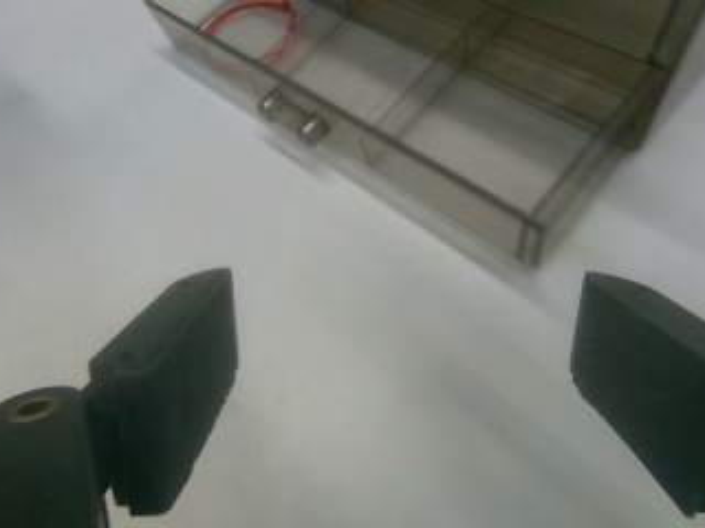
Prompt: How far off is point (x=580, y=78) from whoever took this picture? Reply in plain English.
Response: Somewhere near 0.189 meters.

Prompt: Point (x=393, y=166) closer than 0.11 meters to the lens? Write 1 for yes and 0 for no.
Response: 0

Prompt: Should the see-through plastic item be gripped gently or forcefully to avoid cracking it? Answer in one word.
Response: Gently

Prompt: How much deeper does point (x=221, y=73) sit in the image than the spot @ (x=424, y=133)? Reply in plain English.
Response: 0.039 meters farther.

Prompt: Estimate how far from the lens point (x=58, y=234) is. Reply in plain English.
Response: Depth: 0.222 meters.

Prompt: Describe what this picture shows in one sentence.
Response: Two dark gripper fingers are spread apart over a white surface, in front of an open, smoky transparent plastic case with compartments and a thin red loop in one of them.

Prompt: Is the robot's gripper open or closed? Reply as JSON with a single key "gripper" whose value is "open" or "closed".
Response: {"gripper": "open"}

